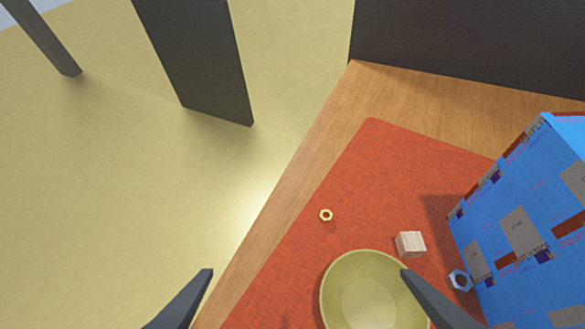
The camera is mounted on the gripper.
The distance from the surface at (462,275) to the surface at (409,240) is 7.9 cm.
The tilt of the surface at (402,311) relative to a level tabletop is 36°.
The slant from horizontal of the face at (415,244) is 0°.
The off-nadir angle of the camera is 38°.
